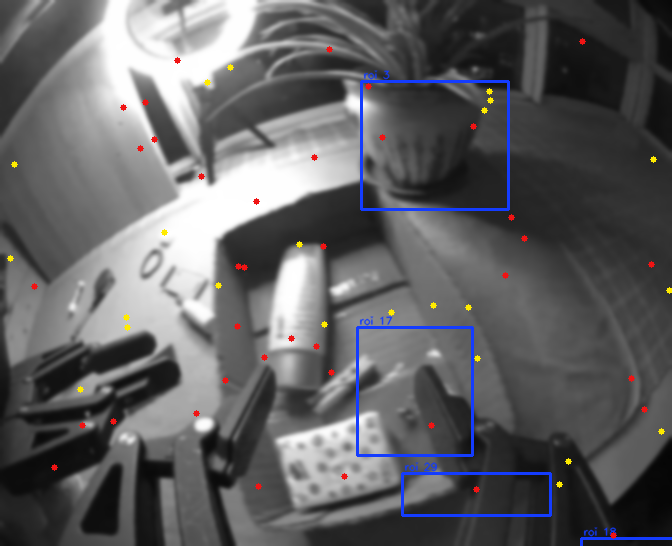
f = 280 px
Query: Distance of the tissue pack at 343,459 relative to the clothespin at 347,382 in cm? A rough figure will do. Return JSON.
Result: {"result_cm": 6}
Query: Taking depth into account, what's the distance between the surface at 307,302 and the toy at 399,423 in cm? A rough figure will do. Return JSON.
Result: {"result_cm": 12}
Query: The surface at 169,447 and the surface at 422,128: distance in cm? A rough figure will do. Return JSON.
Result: {"result_cm": 30}
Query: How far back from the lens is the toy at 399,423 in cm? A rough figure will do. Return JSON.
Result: {"result_cm": 18}
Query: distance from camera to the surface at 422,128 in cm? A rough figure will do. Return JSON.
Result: {"result_cm": 24}
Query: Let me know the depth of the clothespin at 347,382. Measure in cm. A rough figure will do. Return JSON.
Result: {"result_cm": 20}
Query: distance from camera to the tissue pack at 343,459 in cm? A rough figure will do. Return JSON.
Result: {"result_cm": 15}
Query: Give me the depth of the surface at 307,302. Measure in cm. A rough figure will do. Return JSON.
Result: {"result_cm": 23}
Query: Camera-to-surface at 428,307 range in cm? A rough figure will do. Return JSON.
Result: {"result_cm": 22}
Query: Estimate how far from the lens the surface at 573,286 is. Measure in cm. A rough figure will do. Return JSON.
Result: {"result_cm": 22}
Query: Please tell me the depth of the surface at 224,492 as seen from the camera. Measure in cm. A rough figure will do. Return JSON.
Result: {"result_cm": 17}
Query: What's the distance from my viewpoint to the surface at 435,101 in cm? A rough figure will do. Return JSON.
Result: {"result_cm": 22}
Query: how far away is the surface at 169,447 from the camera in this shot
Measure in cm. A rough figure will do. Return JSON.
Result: {"result_cm": 6}
